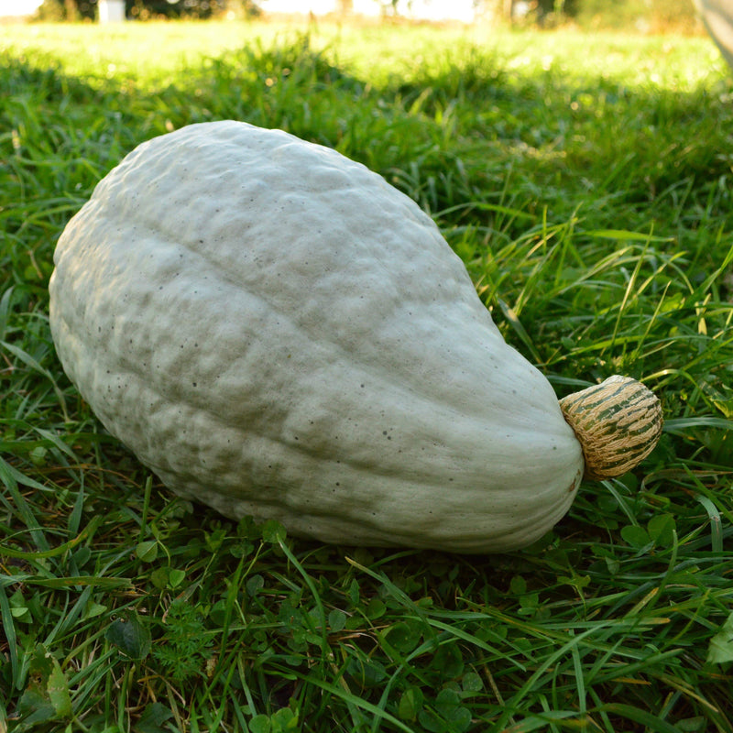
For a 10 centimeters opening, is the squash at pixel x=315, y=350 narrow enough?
no
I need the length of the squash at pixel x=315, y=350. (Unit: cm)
34.9 centimeters
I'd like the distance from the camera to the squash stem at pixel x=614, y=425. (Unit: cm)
63.5 centimeters
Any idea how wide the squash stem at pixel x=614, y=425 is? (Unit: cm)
6.2 centimeters
